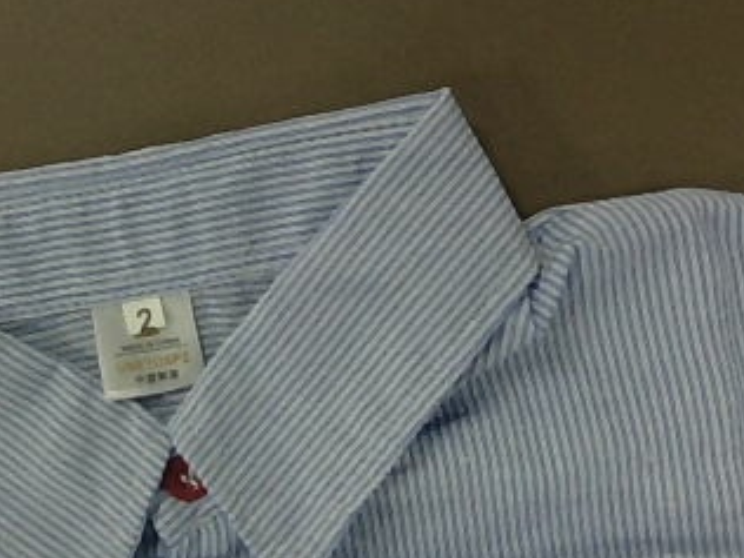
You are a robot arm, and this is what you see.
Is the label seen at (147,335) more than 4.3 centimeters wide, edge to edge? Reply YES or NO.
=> NO
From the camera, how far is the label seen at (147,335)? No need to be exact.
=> Depth: 27 centimeters.
